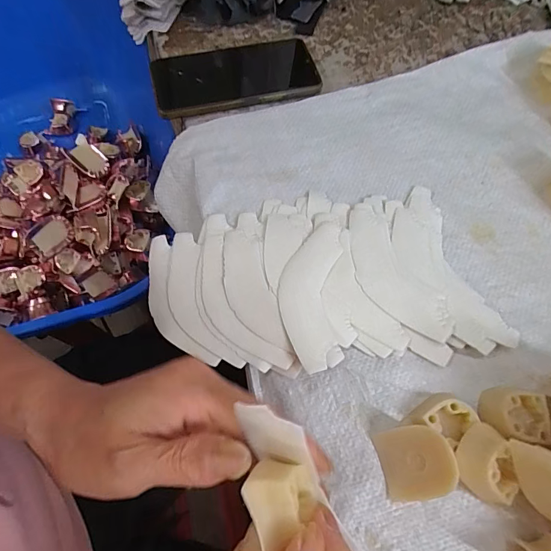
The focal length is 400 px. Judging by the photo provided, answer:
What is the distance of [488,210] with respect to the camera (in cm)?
34.3

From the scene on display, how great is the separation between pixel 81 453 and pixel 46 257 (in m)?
0.35

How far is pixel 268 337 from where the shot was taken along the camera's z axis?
283 mm

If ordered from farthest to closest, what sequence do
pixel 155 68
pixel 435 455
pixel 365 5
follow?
pixel 365 5 → pixel 155 68 → pixel 435 455

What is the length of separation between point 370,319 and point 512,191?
0.594 ft

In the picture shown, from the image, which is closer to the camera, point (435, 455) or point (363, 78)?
point (435, 455)

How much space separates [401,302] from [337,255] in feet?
0.19

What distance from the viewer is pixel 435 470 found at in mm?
237

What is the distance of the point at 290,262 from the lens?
11.89 inches

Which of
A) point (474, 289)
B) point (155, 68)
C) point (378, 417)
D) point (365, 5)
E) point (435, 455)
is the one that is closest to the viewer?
point (435, 455)

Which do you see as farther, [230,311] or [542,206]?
[542,206]

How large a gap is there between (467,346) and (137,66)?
65.2 centimetres

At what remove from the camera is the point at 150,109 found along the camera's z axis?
0.70m

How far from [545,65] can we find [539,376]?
0.971 feet

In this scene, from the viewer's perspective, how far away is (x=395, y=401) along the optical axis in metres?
0.28

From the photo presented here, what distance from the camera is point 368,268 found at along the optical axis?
0.31 meters

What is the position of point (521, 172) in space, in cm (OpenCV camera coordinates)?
(21.8, -9.2, 36.0)

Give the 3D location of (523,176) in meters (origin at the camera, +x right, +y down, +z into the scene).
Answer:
(0.219, -0.088, 0.358)

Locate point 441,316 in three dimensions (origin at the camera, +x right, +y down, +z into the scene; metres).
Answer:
(0.118, 0.029, 0.290)

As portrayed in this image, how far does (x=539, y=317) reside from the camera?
30.4cm

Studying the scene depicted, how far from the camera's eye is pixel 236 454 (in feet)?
0.52

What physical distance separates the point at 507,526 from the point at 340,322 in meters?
0.15

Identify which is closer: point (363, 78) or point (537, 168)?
point (537, 168)
